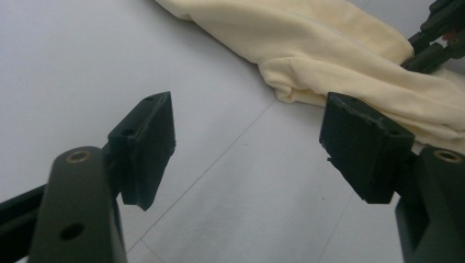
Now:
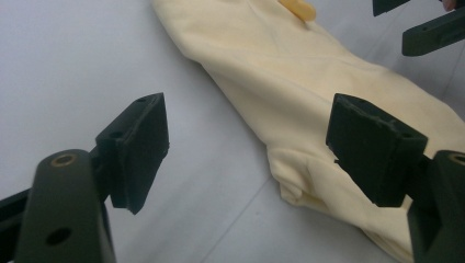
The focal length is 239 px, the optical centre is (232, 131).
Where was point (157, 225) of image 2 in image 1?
hidden
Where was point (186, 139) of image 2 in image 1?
[184, 90]
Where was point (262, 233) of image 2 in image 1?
[250, 160]
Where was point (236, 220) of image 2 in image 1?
[227, 150]
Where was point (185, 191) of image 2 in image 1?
[183, 128]
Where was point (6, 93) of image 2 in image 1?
[36, 59]
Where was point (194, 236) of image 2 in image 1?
[191, 160]
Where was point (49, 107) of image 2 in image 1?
[70, 68]
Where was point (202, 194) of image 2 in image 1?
[197, 130]
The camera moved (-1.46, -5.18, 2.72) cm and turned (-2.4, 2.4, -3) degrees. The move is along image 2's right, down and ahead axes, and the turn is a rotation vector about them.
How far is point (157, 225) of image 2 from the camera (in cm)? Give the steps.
Same point in image 1: hidden, so can't triangulate
Depth by eye ≈ 14.3 cm
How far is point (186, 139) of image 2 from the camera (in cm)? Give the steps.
Same point in image 1: (184, 90)
Lens distortion: small
With the camera's turn undone = (184, 90) rotated by (2.4, -2.4, 3) degrees = (176, 76)
Parallax in y = 76 - 139 = -63 px
Pixels from centre = 76 - 131 = -55 px
Depth = (focal length · move down - pixels from centre · move ahead) / parallax = (239 · (-5.18) - (-55) · 2.72) / (-63) = (-1238.02 - (-149.6)) / (-63) = -1088.42 / (-63) = 17.3 cm
